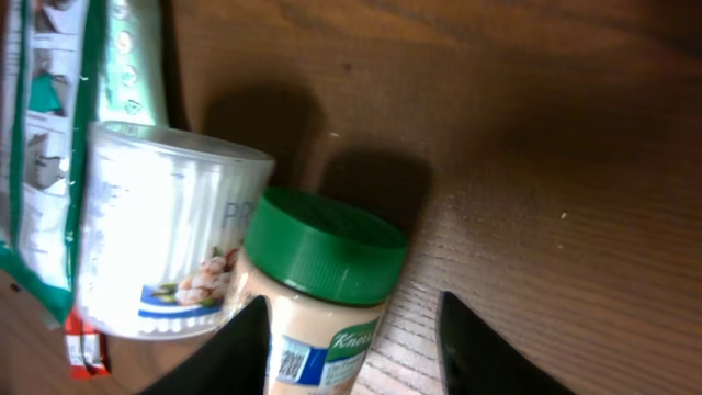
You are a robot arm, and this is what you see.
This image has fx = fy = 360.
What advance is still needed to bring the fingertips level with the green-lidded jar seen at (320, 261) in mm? 30 millimeters
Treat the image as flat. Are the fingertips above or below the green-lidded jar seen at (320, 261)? below
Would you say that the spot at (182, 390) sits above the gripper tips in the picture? no
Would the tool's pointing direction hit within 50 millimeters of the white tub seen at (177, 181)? no
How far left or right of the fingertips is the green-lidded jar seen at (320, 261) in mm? left: 9 millimeters
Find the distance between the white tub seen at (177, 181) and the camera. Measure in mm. 137 millimeters
